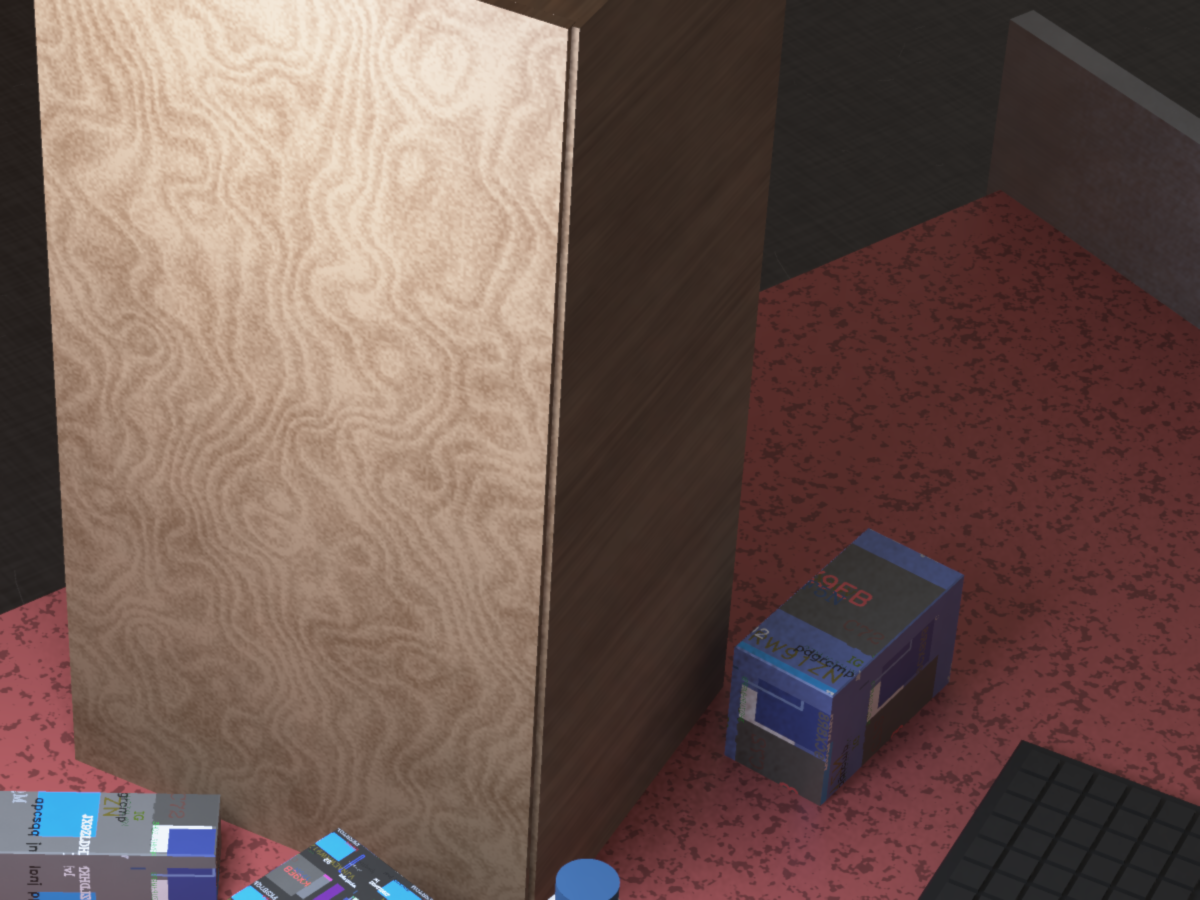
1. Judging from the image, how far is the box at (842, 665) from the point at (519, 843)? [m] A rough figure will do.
I'd say 0.2 m.
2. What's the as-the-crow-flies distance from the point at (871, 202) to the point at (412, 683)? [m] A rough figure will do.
Around 1.8 m.
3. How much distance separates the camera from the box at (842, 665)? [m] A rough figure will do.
It's 1.9 m away.
